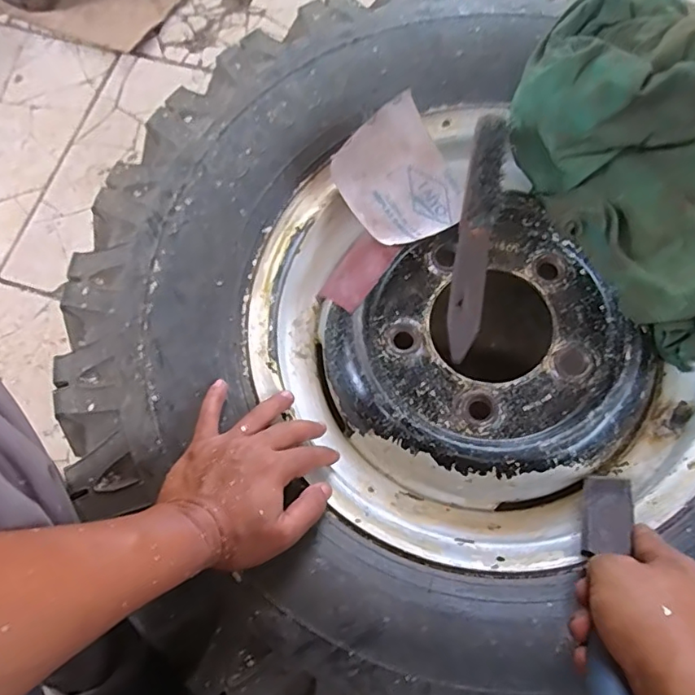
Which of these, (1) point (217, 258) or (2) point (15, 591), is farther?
(1) point (217, 258)

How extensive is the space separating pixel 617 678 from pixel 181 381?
37.0 centimetres

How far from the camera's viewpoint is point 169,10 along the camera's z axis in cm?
90.0

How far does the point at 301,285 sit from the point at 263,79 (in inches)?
7.81

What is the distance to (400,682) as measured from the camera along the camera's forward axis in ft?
1.136

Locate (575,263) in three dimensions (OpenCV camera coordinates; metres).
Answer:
(0.221, -0.078, 0.520)

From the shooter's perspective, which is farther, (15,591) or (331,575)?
(331,575)

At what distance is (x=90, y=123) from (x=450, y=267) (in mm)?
615

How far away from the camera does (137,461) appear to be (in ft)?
1.412

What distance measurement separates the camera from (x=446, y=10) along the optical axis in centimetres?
57.4

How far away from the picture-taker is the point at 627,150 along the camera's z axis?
494 mm

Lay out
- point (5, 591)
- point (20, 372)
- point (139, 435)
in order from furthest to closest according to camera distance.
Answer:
point (20, 372)
point (139, 435)
point (5, 591)

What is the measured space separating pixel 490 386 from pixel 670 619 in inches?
10.17

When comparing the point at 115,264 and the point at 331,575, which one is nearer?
the point at 331,575

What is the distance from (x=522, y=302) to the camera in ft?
2.273

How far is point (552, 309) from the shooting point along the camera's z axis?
0.504 metres

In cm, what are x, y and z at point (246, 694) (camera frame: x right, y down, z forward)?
(-7.4, 25.5, 36.5)

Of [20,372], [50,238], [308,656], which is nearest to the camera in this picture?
[308,656]

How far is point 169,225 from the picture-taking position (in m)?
0.505

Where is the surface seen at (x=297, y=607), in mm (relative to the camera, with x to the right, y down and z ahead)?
(-36, 192, 373)

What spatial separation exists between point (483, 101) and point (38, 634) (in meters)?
0.568

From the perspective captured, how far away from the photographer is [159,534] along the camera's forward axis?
327 millimetres

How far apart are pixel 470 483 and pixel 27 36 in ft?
3.168
